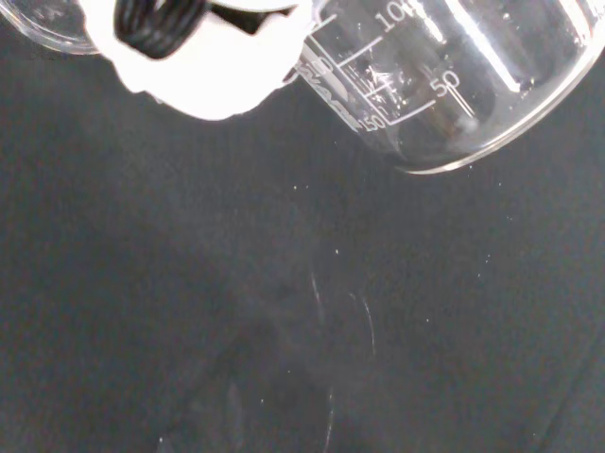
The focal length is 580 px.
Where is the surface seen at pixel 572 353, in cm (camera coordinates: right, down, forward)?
(19.3, 9.2, 42.1)

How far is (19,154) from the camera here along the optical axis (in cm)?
22.2

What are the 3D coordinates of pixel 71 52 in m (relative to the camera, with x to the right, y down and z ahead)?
(-0.093, -0.070, 0.232)

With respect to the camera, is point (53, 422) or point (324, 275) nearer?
point (53, 422)

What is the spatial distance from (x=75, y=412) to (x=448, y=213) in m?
0.231

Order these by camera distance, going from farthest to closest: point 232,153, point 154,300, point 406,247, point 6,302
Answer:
point 406,247
point 232,153
point 154,300
point 6,302

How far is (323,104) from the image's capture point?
0.304m

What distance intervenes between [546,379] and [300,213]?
0.762 feet

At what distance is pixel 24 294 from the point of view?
0.221 m

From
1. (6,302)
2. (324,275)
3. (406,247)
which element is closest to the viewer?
(6,302)

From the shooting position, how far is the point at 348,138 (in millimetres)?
312

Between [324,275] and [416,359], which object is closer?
[324,275]

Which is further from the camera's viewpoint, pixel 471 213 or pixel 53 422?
pixel 471 213

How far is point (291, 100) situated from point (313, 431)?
6.62 inches

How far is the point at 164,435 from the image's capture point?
0.820 ft

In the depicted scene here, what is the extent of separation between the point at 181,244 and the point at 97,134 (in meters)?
0.058

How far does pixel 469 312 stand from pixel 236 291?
6.42 inches

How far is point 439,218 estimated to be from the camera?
0.349 metres

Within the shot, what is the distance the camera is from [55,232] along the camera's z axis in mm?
228

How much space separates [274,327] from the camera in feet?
0.926

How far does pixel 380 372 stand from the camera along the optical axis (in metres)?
0.319

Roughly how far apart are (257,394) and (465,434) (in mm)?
152

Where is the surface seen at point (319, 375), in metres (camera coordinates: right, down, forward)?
(0.008, 0.076, 0.296)
